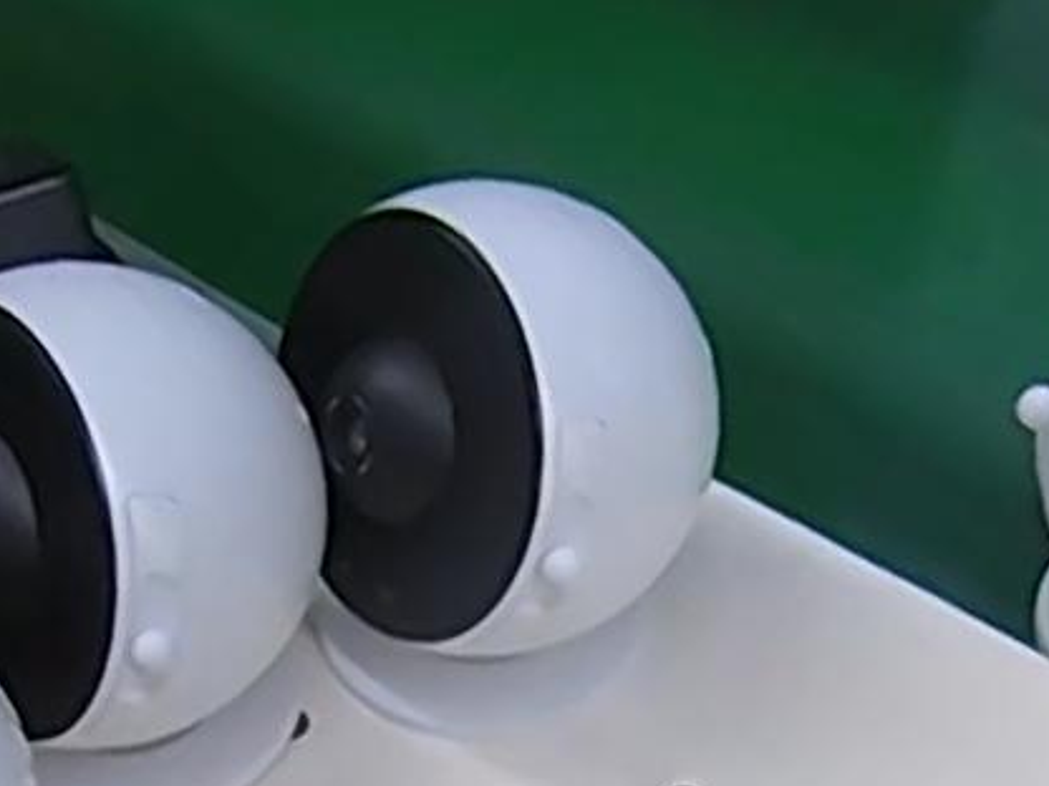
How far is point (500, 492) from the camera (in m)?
0.348
